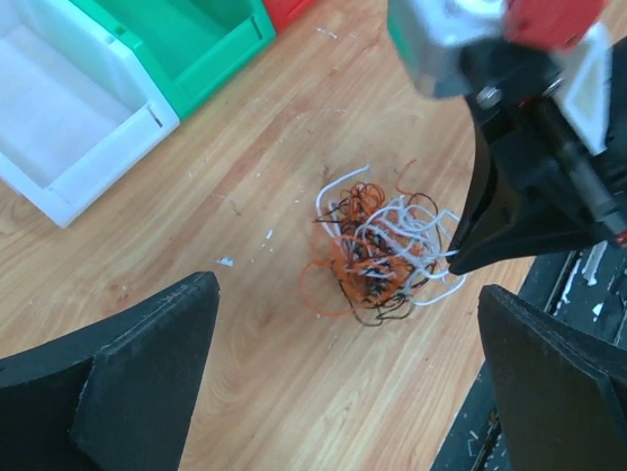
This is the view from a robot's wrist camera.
camera range to the spot at pixel x=28, y=254 = 0.38 m
which nearer the spot at pixel x=343, y=337 or the spot at pixel x=454, y=154 = The spot at pixel x=343, y=337
3D distance between the spot at pixel x=53, y=193 and the spot at pixel x=28, y=254 = 0.06 m
